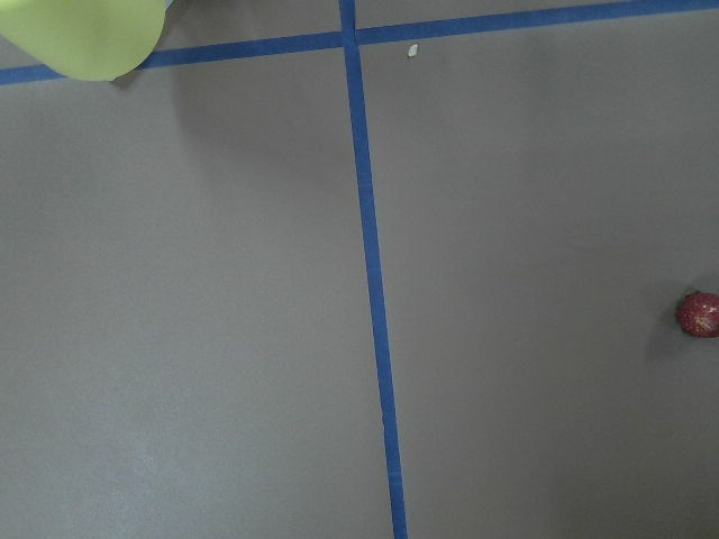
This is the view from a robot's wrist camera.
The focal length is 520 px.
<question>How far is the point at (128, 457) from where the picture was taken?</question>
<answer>0.377 meters</answer>
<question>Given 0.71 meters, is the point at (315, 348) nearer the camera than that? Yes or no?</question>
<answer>Yes</answer>
